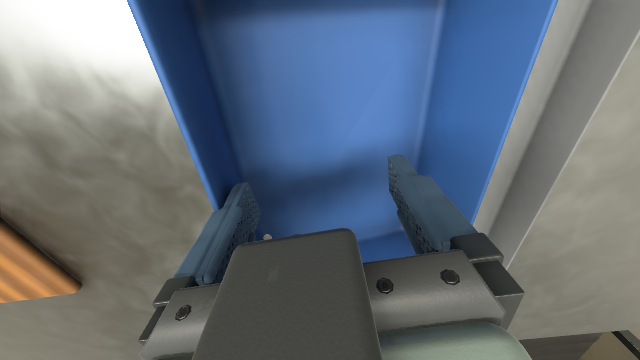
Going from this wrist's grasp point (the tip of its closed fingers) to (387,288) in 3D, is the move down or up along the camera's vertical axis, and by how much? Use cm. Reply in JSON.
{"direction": "down", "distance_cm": 2.6}

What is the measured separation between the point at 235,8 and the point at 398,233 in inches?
11.61

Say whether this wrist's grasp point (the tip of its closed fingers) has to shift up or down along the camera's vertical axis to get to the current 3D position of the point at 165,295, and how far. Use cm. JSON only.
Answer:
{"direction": "down", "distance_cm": 4.0}

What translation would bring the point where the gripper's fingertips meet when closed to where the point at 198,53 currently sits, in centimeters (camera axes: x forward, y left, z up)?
(-0.9, 8.1, 8.8)

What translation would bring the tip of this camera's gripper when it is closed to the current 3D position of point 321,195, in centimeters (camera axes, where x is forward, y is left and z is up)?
(9.3, -0.2, -1.3)

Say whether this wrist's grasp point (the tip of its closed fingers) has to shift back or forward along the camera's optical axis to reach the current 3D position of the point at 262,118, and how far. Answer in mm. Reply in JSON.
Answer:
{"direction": "forward", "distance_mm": 37}

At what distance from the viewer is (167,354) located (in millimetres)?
60

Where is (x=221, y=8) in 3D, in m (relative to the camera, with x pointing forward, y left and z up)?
(0.153, 0.067, 0.116)

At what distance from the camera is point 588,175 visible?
28.1 cm

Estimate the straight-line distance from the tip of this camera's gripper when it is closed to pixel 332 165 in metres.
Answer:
0.081

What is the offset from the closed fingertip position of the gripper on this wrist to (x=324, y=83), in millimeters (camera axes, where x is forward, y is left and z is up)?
(35, -4, 87)

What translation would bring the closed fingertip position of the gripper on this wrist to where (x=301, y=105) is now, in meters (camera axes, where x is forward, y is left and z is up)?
(0.039, 0.016, 0.070)

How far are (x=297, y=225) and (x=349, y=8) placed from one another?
21.2 cm

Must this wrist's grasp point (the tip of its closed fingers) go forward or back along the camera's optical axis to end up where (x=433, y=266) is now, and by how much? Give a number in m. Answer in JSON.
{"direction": "back", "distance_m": 0.093}

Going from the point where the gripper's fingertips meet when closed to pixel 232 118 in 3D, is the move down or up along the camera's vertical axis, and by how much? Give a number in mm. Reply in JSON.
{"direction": "up", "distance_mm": 56}

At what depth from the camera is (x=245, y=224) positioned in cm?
13.9

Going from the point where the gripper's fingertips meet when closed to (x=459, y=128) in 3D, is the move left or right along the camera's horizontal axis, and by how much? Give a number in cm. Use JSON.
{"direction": "right", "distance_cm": 11.8}

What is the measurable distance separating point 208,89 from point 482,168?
0.700ft

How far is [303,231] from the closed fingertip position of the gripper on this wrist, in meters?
0.130

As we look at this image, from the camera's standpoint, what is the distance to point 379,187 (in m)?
0.266
